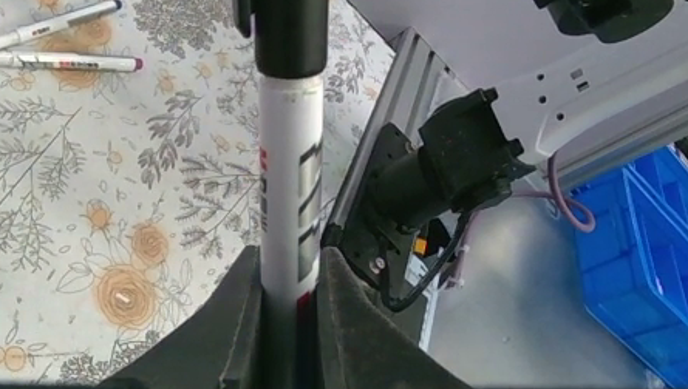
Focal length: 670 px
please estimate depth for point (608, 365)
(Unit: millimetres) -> Looks like 824 mm.
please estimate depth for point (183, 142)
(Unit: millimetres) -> Looks like 489 mm.
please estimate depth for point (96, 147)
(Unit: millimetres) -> Looks like 431 mm.
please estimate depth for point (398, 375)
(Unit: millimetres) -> Looks like 78 mm.
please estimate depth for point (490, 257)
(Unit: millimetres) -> Looks like 741 mm.
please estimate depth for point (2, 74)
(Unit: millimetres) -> Looks like 403 mm.
